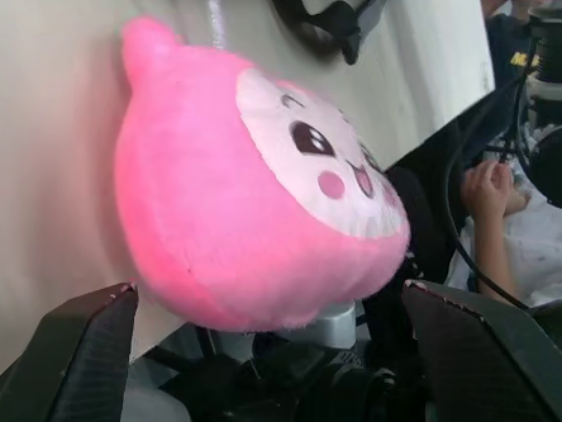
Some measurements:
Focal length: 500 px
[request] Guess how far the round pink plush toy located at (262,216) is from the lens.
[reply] ~115 mm.
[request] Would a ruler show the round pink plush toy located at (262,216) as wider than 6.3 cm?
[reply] Yes.
